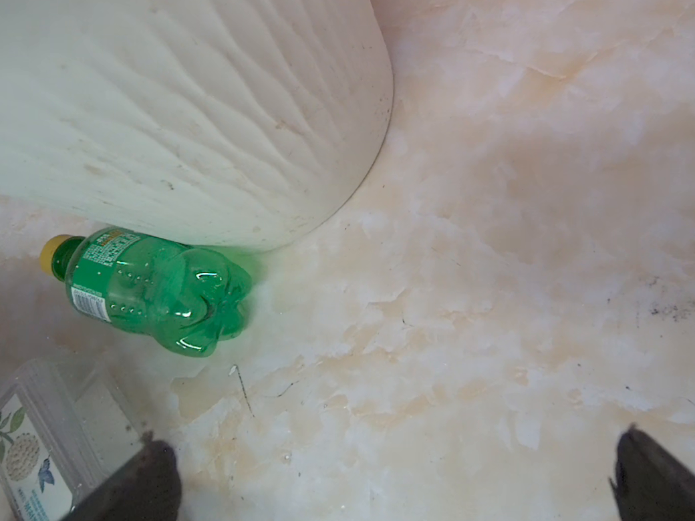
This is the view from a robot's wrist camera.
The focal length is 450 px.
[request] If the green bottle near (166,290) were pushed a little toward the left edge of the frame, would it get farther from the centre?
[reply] yes
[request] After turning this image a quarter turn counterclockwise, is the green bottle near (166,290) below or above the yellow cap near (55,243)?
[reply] above
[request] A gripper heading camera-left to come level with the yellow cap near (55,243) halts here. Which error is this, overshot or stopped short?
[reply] stopped short
